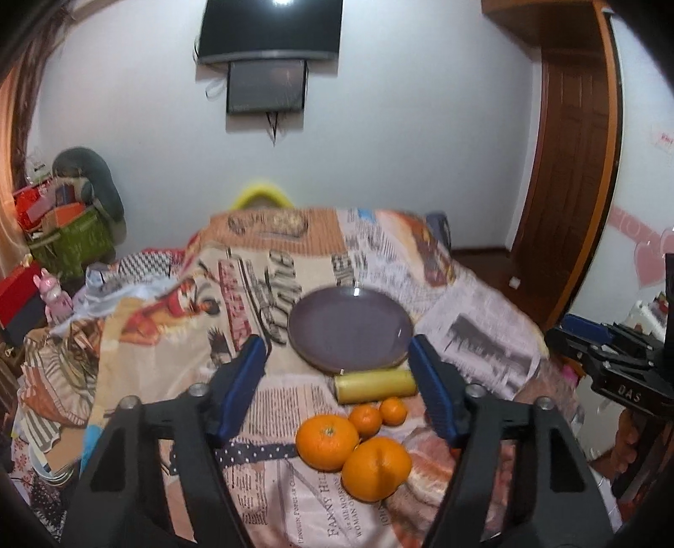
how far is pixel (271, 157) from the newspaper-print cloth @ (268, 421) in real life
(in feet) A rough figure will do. Around 4 ft, point to point.
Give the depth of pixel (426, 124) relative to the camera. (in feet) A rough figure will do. I'd say 4 ft.
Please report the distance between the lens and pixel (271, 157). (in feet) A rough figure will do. That's 4 ft.
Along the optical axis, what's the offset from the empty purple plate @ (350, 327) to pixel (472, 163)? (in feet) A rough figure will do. It's 4 ft deeper.
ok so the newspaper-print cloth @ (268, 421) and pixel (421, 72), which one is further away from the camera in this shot Pixel (421, 72), I'd say.
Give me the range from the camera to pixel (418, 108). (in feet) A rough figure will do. It's roughly 4 ft from the lens.
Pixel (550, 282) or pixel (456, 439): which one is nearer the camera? Looks like pixel (456, 439).
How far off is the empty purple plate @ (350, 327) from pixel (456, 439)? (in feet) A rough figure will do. It comes to 1 ft.
